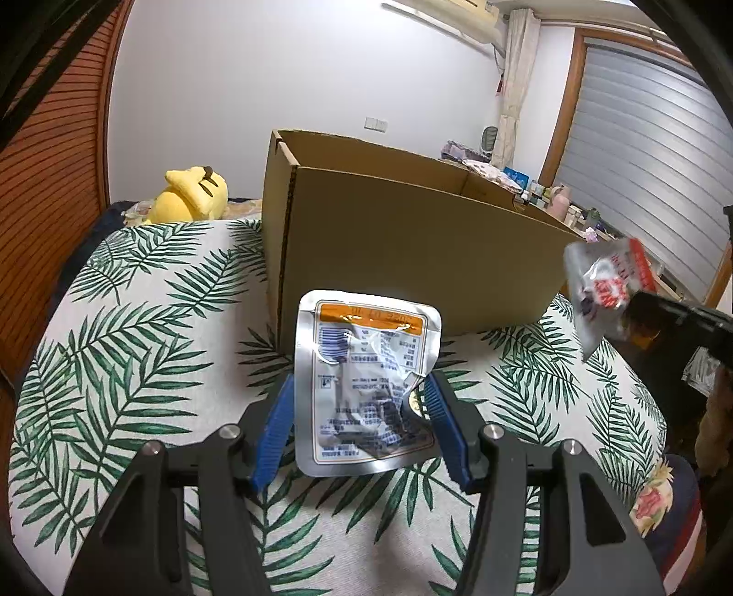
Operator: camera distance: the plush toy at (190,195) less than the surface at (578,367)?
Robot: No.
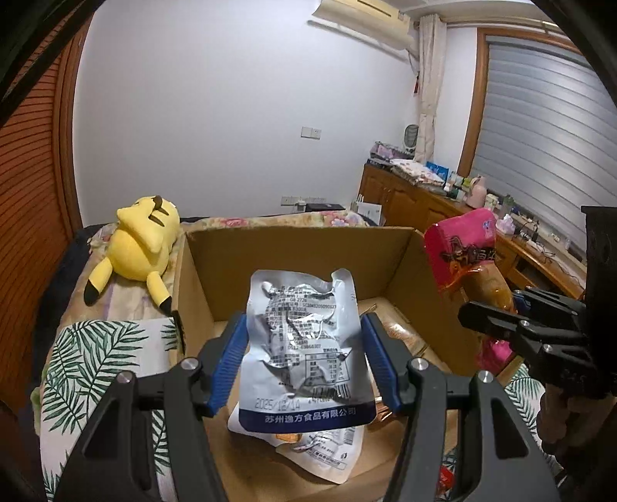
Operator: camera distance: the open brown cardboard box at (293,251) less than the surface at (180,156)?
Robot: Yes.
